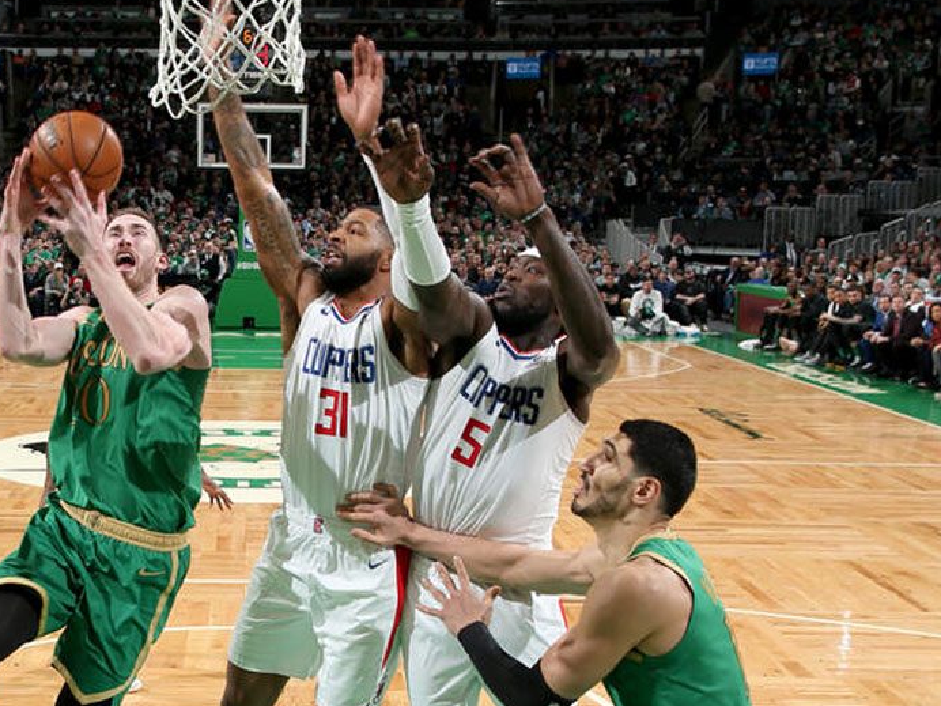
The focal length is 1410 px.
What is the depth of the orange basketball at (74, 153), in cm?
423.8
